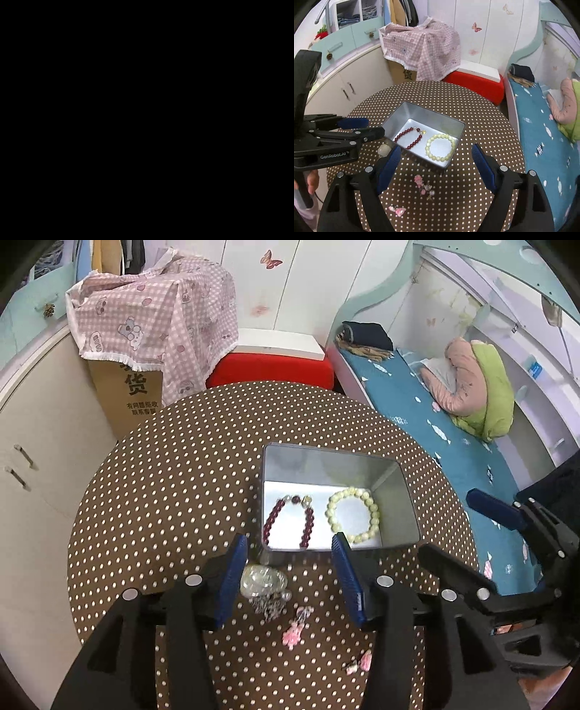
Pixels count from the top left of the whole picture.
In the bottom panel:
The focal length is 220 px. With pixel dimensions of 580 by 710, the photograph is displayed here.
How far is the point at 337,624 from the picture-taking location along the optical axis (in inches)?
7.32

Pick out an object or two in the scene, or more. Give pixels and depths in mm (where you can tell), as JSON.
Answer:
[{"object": "open metal tin", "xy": [407, 510], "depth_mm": 200}, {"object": "round polka-dot bench", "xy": [174, 493], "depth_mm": 222}, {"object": "red bead bracelet", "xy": [272, 516]}, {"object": "pale bead bracelet", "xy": [373, 512]}]

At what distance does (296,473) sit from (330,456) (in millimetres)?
42

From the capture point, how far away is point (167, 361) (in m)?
0.550

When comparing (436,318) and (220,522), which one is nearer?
(220,522)

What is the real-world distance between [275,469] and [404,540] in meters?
0.150

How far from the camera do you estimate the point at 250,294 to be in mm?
967

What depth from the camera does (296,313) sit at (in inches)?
44.85

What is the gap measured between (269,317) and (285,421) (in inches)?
50.24

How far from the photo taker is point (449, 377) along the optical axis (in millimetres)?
1040

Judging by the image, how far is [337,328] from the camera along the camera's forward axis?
1.204 metres

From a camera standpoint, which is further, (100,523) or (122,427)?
(122,427)

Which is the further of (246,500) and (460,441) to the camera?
(460,441)

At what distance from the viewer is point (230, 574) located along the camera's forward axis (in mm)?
85

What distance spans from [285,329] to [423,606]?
5.180 feet

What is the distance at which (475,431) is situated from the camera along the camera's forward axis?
1.046 meters

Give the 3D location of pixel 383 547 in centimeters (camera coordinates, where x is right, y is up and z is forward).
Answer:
(7.5, -5.3, 16.6)

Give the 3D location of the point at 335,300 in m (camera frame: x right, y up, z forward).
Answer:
(0.283, 1.167, 1.063)
